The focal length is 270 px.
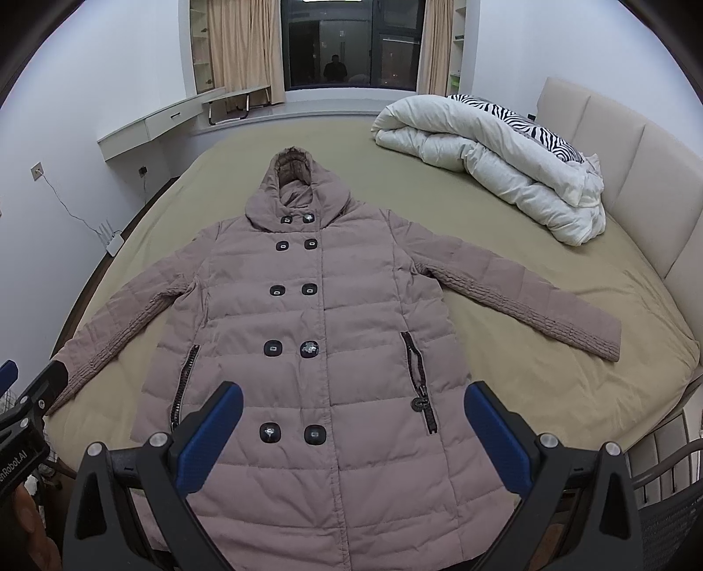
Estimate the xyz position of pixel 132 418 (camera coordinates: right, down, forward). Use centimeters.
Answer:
(-34.5, 17.7, 29.0)

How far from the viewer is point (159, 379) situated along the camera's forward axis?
31.6cm

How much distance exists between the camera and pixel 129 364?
1.131ft

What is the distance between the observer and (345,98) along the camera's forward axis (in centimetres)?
234.4

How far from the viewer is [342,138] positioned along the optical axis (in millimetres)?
1074

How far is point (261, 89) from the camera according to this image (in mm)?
2047

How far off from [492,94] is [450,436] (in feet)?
8.55

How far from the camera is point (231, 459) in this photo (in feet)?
0.85

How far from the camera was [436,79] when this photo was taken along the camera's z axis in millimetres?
2042

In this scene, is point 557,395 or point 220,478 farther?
point 557,395

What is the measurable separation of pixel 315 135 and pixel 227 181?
22.58 inches

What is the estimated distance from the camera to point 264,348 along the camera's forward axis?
357 millimetres

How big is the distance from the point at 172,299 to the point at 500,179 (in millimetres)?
932

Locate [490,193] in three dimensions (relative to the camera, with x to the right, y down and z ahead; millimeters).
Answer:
(460, -375, 762)

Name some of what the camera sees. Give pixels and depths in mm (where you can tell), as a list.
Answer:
- rolled white duvet [492, 149]: 693 mm
- long pinkish-brown quilted coat [325, 316]: 400 mm
- olive sheet [538, 252]: 557 mm
- padded headboard [615, 145]
- zebra pillow [527, 127]: 647 mm

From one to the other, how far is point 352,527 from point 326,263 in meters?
0.41

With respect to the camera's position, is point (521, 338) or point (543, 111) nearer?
point (521, 338)

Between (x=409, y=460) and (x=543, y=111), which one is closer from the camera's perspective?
(x=409, y=460)
